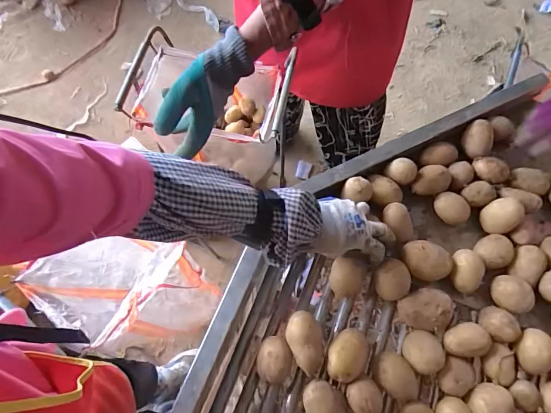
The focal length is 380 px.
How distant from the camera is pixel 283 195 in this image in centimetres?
46.1

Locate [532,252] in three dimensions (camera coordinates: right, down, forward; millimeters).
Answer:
(396, 71, 583)

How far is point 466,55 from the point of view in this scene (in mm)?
1758

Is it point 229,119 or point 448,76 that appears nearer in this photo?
point 229,119

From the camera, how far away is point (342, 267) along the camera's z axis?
0.560m

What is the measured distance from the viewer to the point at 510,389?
508mm

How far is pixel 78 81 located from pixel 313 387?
1783 mm

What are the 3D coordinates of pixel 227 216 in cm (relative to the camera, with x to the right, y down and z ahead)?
(-5.2, 1.1, 41.1)

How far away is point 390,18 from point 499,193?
0.391 m

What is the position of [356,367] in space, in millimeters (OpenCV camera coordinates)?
(106, 212, 499)

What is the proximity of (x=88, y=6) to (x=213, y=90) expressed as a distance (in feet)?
6.166

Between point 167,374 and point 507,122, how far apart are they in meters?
1.136

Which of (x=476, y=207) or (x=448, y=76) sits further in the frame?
(x=448, y=76)

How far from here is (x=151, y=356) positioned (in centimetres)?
126.8

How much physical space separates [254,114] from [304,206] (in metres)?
0.682

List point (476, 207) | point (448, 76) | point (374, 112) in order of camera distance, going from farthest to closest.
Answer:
1. point (448, 76)
2. point (374, 112)
3. point (476, 207)

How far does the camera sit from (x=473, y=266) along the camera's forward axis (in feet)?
1.861

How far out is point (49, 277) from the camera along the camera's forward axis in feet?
2.285

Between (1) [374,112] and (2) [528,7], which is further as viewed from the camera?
(2) [528,7]

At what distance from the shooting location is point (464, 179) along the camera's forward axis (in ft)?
2.062

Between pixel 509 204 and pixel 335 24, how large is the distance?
446mm

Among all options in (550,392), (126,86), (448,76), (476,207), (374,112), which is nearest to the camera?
(550,392)

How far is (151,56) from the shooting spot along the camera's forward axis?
0.836 meters
